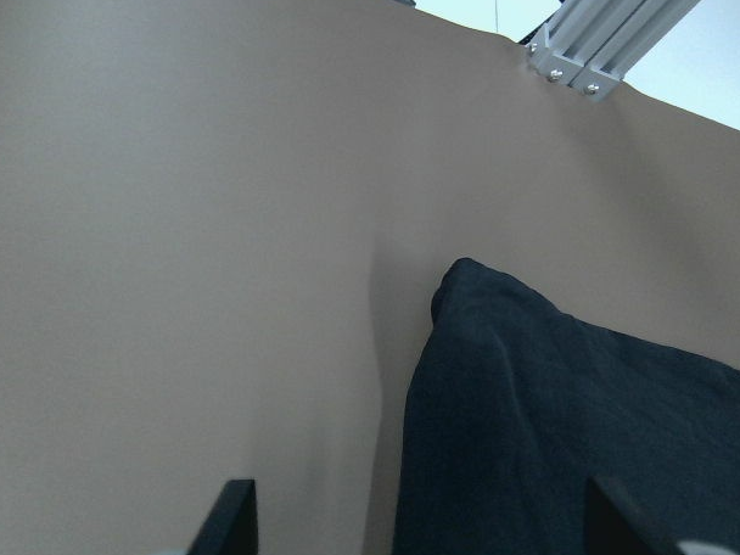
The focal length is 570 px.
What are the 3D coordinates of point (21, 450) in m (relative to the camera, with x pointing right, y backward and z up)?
(-0.129, -0.208, -0.064)

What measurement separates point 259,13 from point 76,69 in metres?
0.117

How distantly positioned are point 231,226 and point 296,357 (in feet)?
0.247

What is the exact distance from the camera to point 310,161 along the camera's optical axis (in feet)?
1.054

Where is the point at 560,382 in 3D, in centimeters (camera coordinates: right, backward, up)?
(10.4, -30.7, -5.7)

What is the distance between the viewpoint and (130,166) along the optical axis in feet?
0.924

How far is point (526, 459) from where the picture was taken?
278 millimetres

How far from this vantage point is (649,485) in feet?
0.980

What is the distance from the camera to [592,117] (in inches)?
16.64

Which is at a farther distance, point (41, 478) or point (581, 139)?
point (581, 139)

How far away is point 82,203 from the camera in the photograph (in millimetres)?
264

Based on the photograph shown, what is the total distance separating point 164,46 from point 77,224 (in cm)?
12.4

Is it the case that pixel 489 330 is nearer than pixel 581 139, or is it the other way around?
pixel 489 330

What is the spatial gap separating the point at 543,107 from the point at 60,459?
364 millimetres

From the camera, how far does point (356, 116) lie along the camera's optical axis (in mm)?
347

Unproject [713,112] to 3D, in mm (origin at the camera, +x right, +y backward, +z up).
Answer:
(348, -570, 167)

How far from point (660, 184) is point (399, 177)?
0.217m

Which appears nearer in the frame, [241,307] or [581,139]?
[241,307]

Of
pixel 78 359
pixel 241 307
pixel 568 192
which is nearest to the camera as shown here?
pixel 78 359

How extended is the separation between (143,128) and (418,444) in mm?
211

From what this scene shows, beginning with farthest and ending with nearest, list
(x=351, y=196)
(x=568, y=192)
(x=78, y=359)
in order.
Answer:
(x=568, y=192)
(x=351, y=196)
(x=78, y=359)

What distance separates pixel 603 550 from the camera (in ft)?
0.415

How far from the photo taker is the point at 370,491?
0.810 ft
